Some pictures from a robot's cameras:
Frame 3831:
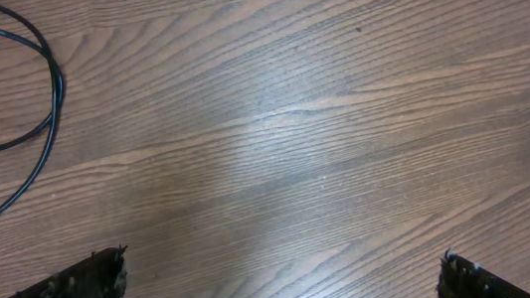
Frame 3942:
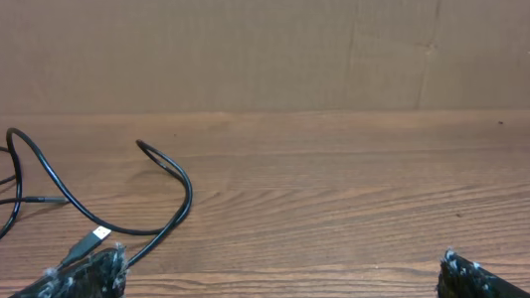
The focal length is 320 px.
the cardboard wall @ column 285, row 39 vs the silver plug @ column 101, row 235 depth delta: 231 mm
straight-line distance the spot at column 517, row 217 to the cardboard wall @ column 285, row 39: 428 mm
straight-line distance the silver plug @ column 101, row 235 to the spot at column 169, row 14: 378 mm
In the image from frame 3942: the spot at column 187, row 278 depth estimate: 293 mm
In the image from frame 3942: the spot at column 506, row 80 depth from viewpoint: 593 mm
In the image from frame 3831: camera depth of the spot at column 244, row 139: 344 mm
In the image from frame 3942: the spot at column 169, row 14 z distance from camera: 549 mm
